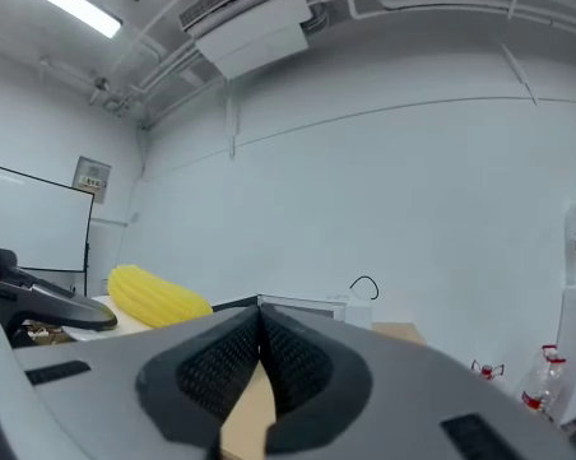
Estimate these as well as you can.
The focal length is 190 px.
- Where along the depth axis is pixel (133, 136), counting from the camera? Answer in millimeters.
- It's 1978 millimeters away.
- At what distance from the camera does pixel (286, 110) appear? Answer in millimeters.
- Pixel (286, 110) sits about 1397 millimeters away.
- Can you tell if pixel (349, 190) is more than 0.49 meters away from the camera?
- yes
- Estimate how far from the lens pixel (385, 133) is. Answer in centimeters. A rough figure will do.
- Roughly 110 centimeters.
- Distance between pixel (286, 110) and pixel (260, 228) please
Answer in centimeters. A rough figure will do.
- Straight line: 99 centimeters.
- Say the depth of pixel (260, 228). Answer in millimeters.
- Looks like 1370 millimeters.
